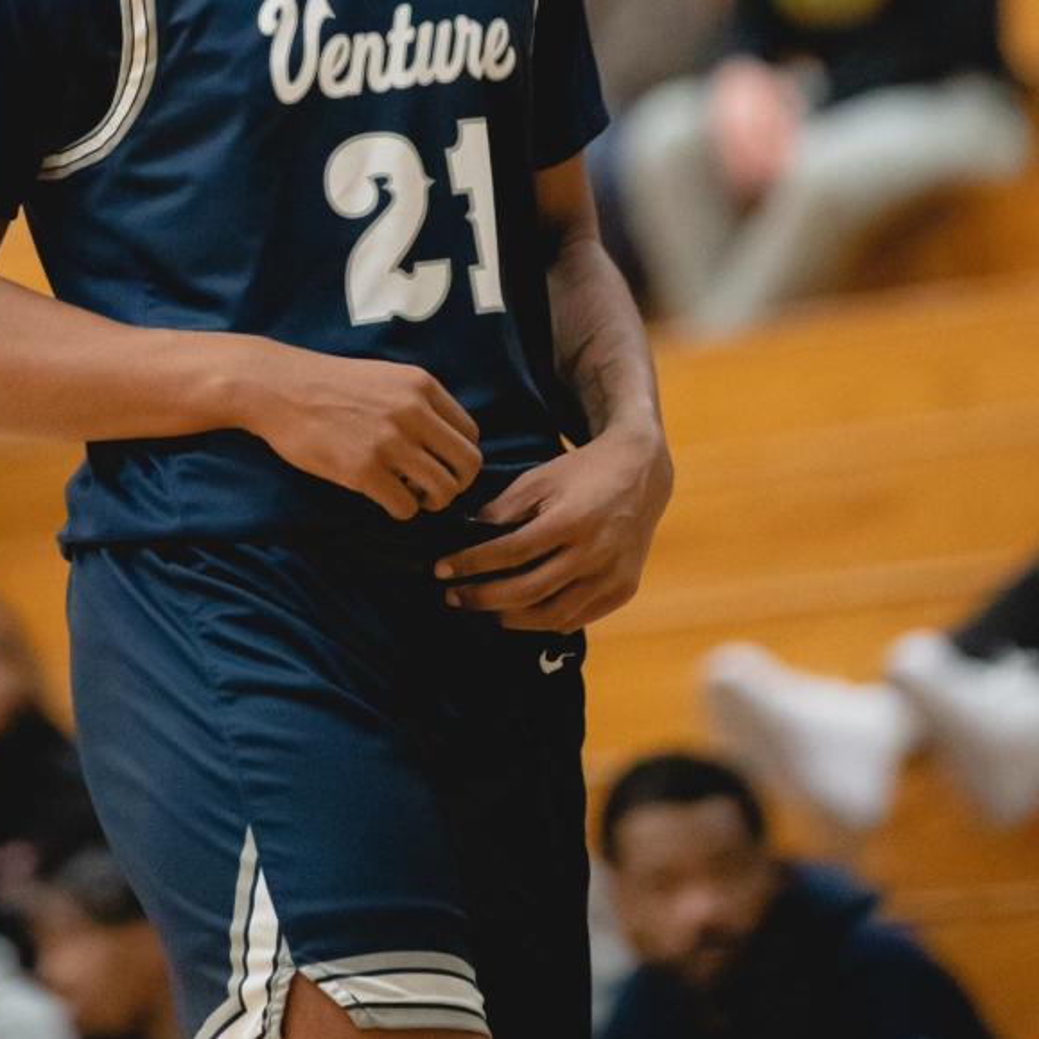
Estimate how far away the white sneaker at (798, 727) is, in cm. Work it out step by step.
Edges: (703, 669), (910, 757)
Real size across the line of sight ≈ 28.9 cm
Size in pixels = √((910 - 703)² + (757 - 669)²) = 225 px
Focal length ≈ 7850 px
Depth = focal length × real size / size in pixels = 7850 × 28.9 / 225 = 1008.3 cm
